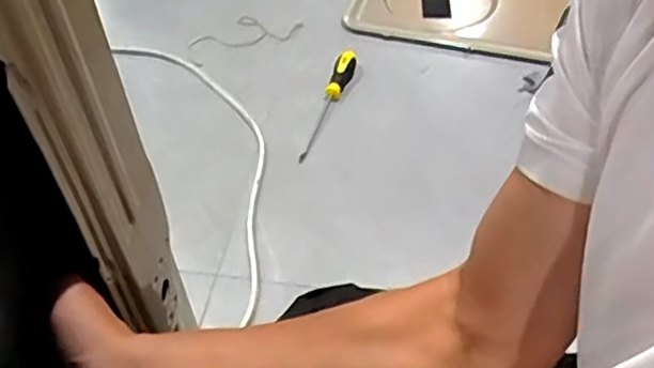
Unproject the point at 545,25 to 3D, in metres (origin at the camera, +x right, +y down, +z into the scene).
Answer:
(0.393, -0.285, 1.209)

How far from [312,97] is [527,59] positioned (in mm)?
369

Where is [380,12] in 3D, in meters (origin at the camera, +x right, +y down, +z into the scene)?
(0.098, -0.313, 1.226)

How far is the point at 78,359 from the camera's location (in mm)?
379

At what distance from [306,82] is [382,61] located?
137mm

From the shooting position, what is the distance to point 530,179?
33.5 centimetres

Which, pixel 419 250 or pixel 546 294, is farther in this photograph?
pixel 419 250

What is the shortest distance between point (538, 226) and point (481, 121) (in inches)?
29.44

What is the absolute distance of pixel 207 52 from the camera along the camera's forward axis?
1.188 meters

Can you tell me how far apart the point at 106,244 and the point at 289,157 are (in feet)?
1.965

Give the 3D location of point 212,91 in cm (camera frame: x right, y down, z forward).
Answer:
(-19.5, -15.7, 114.2)

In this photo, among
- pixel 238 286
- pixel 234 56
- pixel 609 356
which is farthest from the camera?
pixel 234 56

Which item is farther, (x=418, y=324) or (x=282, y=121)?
(x=282, y=121)

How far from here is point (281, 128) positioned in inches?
41.45

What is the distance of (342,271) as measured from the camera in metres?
0.915

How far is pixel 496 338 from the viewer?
37.4cm

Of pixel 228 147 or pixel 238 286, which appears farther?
pixel 228 147

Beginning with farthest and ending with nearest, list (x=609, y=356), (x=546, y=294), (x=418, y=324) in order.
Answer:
(x=418, y=324) > (x=546, y=294) > (x=609, y=356)

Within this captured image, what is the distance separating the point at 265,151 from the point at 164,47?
0.330 metres

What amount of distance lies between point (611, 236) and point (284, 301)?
0.631m

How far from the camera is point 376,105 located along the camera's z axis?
1085 mm

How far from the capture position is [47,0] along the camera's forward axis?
33.9cm

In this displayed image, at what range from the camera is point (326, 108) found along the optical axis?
108.2 centimetres
